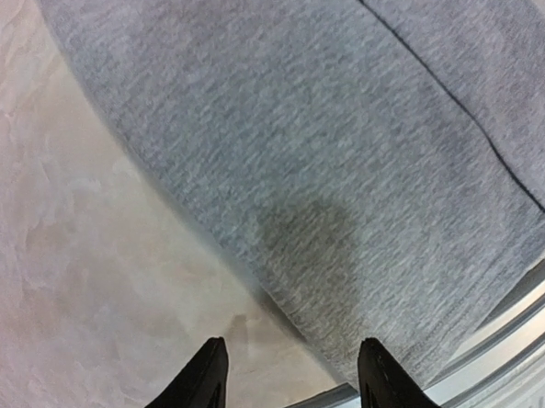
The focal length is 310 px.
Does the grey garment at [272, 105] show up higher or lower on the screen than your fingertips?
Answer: higher
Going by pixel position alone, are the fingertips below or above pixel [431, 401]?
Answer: above
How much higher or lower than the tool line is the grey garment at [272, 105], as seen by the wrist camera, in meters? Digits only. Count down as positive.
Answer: -0.067
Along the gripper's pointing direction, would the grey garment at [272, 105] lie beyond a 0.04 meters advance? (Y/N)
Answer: Y
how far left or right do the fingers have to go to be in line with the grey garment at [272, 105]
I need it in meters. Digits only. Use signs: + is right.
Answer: -0.008
